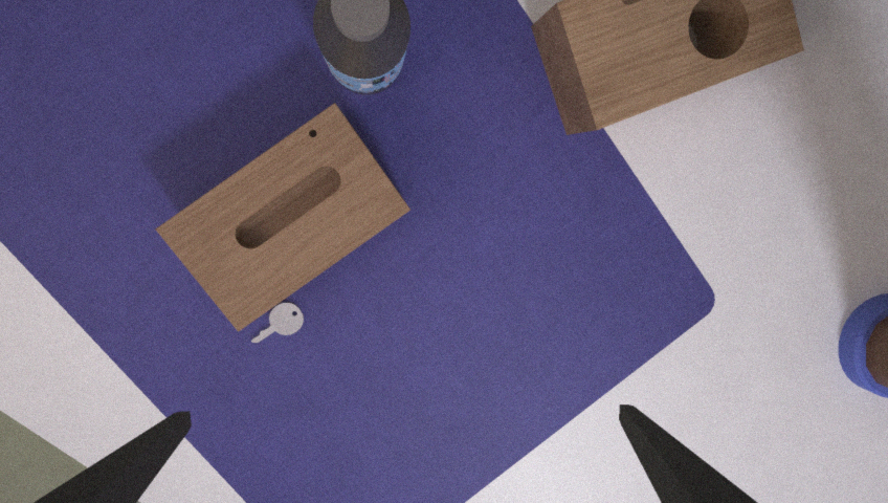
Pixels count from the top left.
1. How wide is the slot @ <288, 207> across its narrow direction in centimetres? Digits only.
1.9
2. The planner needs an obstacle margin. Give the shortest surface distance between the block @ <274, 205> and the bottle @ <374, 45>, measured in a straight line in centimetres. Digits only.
1.6
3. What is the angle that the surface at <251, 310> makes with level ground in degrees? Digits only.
0
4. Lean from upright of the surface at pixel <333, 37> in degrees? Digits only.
29
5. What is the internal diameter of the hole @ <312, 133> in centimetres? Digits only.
0.5
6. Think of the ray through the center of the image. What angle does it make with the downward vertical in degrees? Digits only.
10
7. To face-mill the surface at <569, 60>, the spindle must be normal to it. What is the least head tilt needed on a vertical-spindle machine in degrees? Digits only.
89
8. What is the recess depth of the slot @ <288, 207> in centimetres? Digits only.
1.6
